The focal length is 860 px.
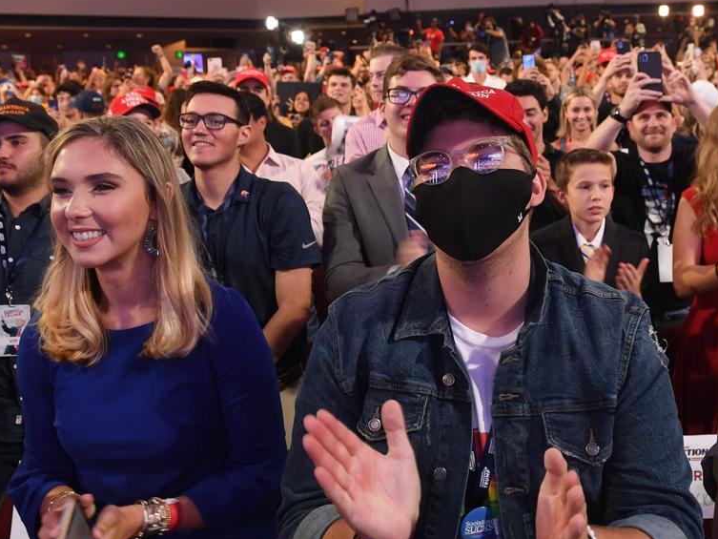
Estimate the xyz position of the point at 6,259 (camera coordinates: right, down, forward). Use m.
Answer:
(-1.26, -0.04, 3.27)

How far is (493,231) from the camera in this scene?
148cm

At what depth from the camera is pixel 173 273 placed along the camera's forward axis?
2059 mm

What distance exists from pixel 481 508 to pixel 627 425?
0.99 ft

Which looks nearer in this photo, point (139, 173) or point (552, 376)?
point (552, 376)

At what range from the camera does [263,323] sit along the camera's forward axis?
3390 millimetres

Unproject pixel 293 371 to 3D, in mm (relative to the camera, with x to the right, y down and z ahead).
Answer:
(-254, 401, 3425)

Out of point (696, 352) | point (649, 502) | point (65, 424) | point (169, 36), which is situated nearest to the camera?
point (649, 502)

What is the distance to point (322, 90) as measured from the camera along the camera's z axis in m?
8.34

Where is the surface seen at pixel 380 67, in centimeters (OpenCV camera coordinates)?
(14, -122, 522)

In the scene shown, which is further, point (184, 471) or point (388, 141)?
point (388, 141)

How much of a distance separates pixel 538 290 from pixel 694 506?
0.47 m

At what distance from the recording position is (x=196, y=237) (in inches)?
101

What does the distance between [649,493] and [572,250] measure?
2051mm

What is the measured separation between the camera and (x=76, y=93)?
955 centimetres

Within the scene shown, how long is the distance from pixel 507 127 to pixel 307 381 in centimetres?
59

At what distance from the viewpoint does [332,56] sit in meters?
14.5

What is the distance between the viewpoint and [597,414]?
1.46 m

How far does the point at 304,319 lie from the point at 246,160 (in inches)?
71.8

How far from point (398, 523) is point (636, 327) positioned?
57 centimetres

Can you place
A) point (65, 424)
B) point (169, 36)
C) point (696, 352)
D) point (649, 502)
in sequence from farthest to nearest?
point (169, 36), point (696, 352), point (65, 424), point (649, 502)

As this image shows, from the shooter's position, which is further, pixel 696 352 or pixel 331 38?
pixel 331 38

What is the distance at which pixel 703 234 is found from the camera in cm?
335
